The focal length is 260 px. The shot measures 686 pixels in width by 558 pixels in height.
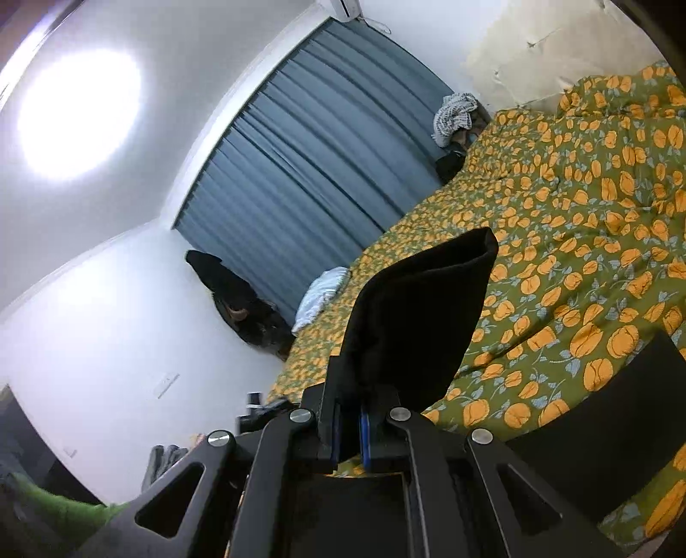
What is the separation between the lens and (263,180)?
2283mm

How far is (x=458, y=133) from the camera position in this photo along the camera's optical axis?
1565 mm

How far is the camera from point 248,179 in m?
2.30

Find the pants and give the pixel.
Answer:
(600, 429)

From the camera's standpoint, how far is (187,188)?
2453 mm

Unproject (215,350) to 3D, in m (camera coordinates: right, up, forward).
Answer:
(-1.415, -0.591, 2.536)

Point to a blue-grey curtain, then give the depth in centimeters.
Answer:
(308, 162), 211.1 centimeters

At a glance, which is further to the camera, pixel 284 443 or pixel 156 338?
pixel 156 338

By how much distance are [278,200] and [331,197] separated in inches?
20.73

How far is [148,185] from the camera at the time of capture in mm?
2152

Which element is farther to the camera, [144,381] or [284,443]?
[144,381]

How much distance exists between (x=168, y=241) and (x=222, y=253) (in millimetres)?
788

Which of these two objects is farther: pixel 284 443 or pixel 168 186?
pixel 168 186

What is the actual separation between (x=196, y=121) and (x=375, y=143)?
1904 millimetres

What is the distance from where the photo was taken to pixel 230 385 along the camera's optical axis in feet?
8.06

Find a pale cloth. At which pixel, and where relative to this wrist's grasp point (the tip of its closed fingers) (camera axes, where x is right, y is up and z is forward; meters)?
(454, 112), offset (0.742, 1.304, 1.295)

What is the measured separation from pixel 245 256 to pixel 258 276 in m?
0.28

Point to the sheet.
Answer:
(579, 194)

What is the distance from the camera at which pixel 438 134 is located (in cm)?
167.1

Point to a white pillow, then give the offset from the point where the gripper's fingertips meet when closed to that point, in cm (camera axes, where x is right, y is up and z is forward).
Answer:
[322,296], offset (-16.0, 2.1, 150.3)

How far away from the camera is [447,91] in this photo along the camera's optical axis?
147.9 centimetres

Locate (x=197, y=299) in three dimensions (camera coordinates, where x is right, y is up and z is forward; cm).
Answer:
(-172.0, -5.7, 268.2)
